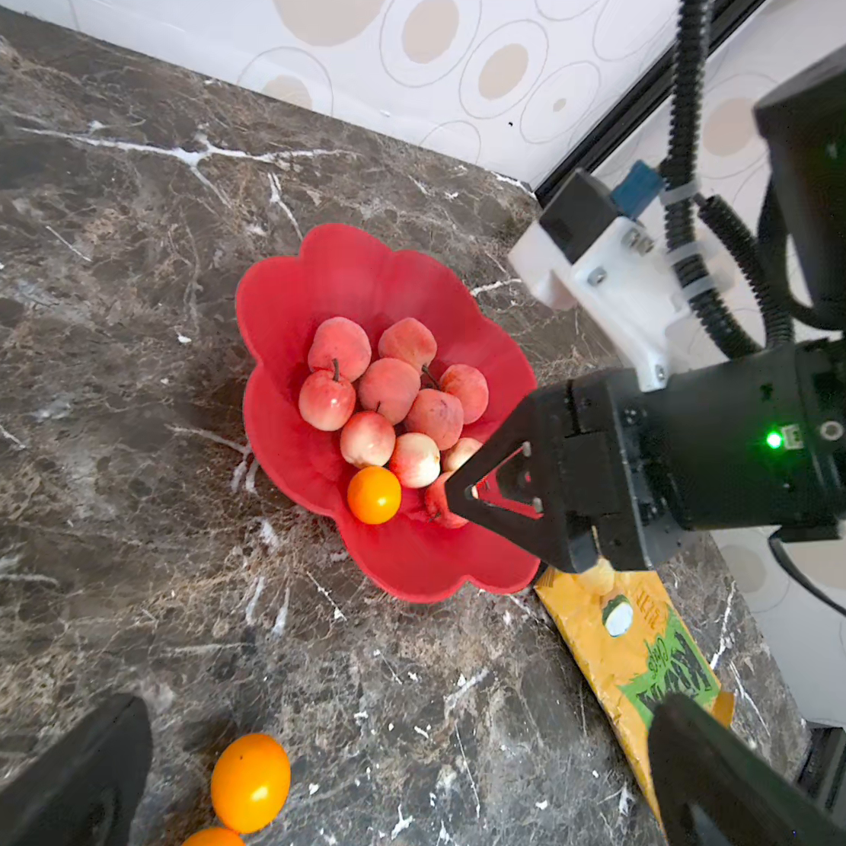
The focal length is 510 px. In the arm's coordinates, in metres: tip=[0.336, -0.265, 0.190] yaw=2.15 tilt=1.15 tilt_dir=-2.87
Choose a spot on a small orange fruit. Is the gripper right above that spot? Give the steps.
Small orange fruit: at (249, 777)
Going straight down, the gripper lands at: (165, 764)
Offset right in the picture: about 0.028 m
Offset up in the picture: about -0.004 m
Picture right, in the arm's axes = (cos(yaw), sin(yaw)) = (cos(2.15), sin(2.15)) = (-0.547, 0.837)
Picture up, in the arm's axes = (-sin(yaw), cos(yaw)) = (-0.837, -0.547)
Move = offset right * picture right + offset up * picture up = 0.028 * (-0.547, 0.837) + (-0.004) * (-0.837, -0.547) = (-0.012, 0.026) m
Goal = tip + move = (0.336, -0.265) + (-0.012, 0.026) = (0.324, -0.239) m
Length of the move = sqrt((-0.012)^2 + 0.026^2) = 0.029 m
Lined up (within 0.02 m)? 0.029 >= 0.02, so no
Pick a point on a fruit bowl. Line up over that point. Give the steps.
Fruit bowl: at (366, 282)
Going straight down, the gripper lands at: (165, 764)
Offset right in the picture: about 0.067 m
Offset up in the picture: about 0.287 m
Picture right, in the arm's axes = (cos(yaw), sin(yaw)) = (cos(2.15), sin(2.15)) = (-0.547, 0.837)
Picture up, in the arm's axes = (-sin(yaw), cos(yaw)) = (-0.837, -0.547)
Move = offset right * picture right + offset up * picture up = 0.067 * (-0.547, 0.837) + 0.287 * (-0.837, -0.547) = (-0.277, -0.101) m
Goal = tip + move = (0.336, -0.265) + (-0.277, -0.101) = (0.059, -0.366) m
Length of the move = sqrt((-0.277)^2 + (-0.101)^2) = 0.295 m
Lined up before the move (within 0.02 m)? 0.295 >= 0.02, so no
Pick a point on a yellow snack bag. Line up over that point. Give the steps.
Yellow snack bag: at (620, 625)
Going straight down, the gripper lands at: (165, 764)
Offset right in the picture: about 0.311 m
Offset up in the picture: about 0.090 m
Picture right, in the arm's axes = (cos(yaw), sin(yaw)) = (cos(2.15), sin(2.15)) = (-0.547, 0.837)
Picture up, in the arm's axes = (-sin(yaw), cos(yaw)) = (-0.837, -0.547)
Move = offset right * picture right + offset up * picture up = 0.311 * (-0.547, 0.837) + 0.090 * (-0.837, -0.547) = (-0.245, 0.211) m
Goal = tip + move = (0.336, -0.265) + (-0.245, 0.211) = (0.091, -0.054) m
Length of the move = sqrt((-0.245)^2 + 0.211^2) = 0.323 m
Lined up before the move (within 0.02 m)? 0.323 >= 0.02, so no
